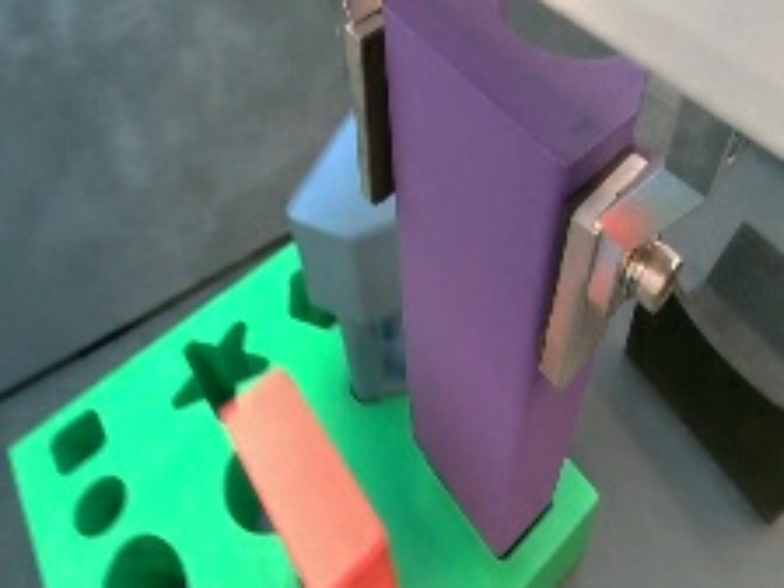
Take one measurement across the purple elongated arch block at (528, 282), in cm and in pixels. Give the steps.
Physical size ≈ 16.1 cm
Opposite edges: (512, 33), (543, 508)
Apparent size = √((543 - 512)² + (508 - 33)²) = 476 px
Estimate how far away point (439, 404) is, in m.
0.219
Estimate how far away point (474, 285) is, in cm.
15.7
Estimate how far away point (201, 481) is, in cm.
28.7
